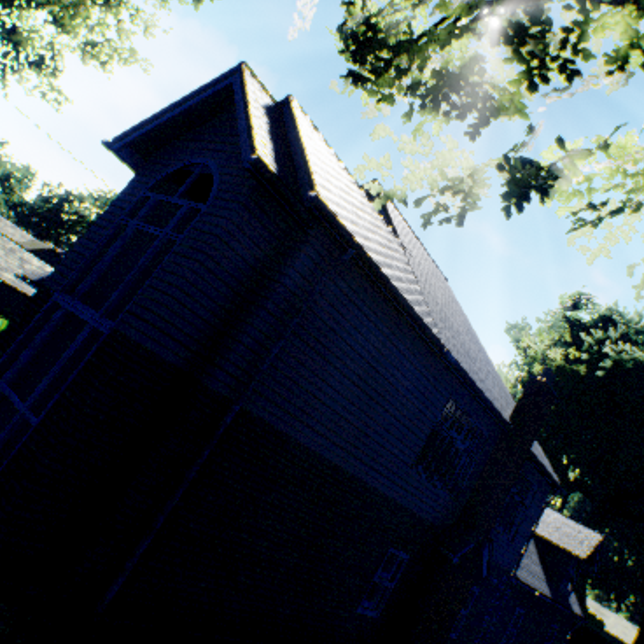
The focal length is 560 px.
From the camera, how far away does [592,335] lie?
5118 cm

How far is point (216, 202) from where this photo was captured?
9.67 meters

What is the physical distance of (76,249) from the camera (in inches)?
462

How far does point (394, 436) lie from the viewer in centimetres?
1258

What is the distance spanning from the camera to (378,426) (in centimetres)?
1211

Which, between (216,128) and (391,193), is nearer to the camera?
(391,193)

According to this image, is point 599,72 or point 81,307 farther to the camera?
point 81,307

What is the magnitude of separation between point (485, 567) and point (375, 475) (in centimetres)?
611

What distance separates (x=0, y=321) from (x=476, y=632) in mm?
29949

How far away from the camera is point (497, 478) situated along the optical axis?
1540 centimetres

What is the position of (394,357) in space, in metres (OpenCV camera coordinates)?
(1.61, 0.75, 11.87)

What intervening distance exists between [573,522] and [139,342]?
23.8 metres

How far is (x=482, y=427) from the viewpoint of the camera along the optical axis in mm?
15141

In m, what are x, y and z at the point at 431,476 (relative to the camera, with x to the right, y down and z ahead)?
(5.82, 8.00, 28.95)

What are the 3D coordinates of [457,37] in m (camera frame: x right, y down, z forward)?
(0.48, -1.01, 1.89)

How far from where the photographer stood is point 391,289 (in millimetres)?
10614

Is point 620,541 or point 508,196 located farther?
point 620,541

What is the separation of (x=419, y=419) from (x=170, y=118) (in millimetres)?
8372

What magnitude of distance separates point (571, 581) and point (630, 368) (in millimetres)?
24359

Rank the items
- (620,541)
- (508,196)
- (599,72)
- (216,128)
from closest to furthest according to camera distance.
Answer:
(508,196)
(599,72)
(216,128)
(620,541)

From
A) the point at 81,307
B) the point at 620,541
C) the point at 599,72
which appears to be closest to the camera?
the point at 599,72

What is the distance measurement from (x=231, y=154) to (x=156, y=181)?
197cm

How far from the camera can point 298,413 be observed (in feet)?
34.3
